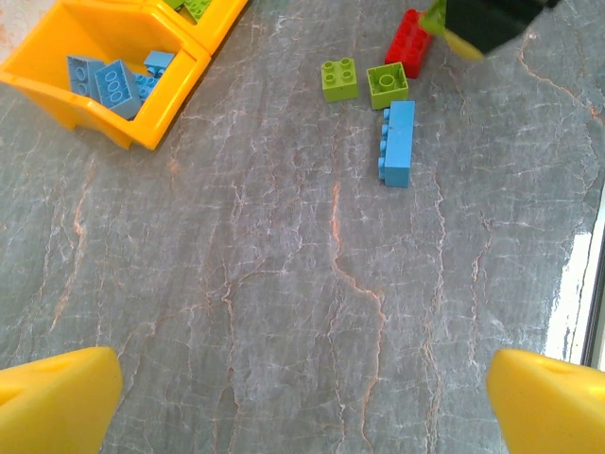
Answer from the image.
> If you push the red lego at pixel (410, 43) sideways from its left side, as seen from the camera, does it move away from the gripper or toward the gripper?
away from the gripper
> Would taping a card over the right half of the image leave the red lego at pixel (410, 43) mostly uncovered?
no
